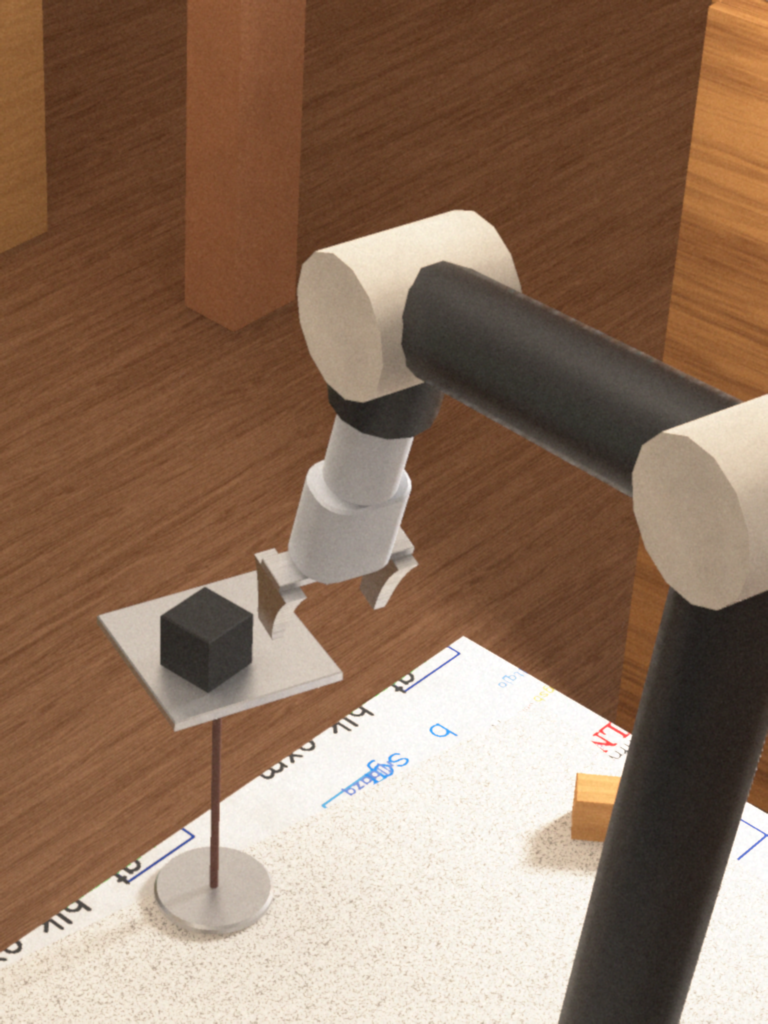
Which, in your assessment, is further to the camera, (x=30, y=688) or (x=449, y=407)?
(x=449, y=407)

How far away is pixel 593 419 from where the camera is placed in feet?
4.213

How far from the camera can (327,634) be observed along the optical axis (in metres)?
3.169

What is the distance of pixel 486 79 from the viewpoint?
4293 mm

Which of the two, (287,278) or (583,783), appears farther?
(287,278)

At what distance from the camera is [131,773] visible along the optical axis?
2962 millimetres

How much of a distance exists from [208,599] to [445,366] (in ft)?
1.502

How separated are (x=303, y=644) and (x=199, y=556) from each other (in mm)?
1454

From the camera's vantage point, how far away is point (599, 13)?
450.0 centimetres

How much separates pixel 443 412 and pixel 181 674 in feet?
5.834

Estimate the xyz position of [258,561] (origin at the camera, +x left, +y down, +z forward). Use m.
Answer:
(0.072, 0.028, 1.593)

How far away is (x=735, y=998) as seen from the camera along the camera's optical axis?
1.906 meters

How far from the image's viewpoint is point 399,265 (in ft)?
4.656

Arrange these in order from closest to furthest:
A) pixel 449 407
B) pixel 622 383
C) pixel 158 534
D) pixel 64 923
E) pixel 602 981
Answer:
pixel 622 383, pixel 602 981, pixel 64 923, pixel 158 534, pixel 449 407

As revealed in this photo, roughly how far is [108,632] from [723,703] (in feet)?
2.131

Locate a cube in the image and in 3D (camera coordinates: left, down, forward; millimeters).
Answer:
[206,639], at (113, 81, 1764)

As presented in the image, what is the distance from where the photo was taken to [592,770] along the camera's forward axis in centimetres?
209.0

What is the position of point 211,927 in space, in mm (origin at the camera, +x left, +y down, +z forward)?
(120, 288, 1926)
